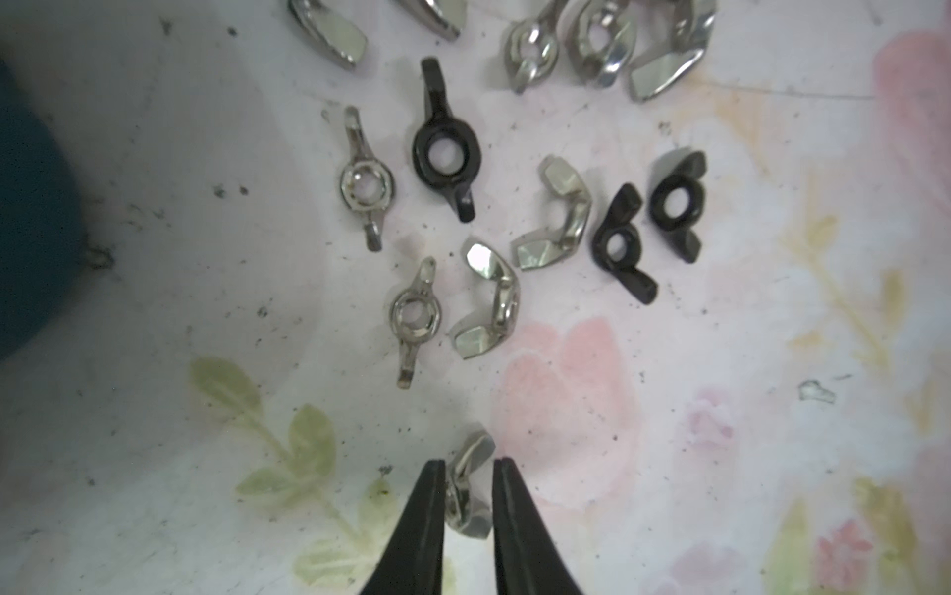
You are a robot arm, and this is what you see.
How far apart are the fingertips and the silver wing nut near x=465, y=489?
=> 18 mm
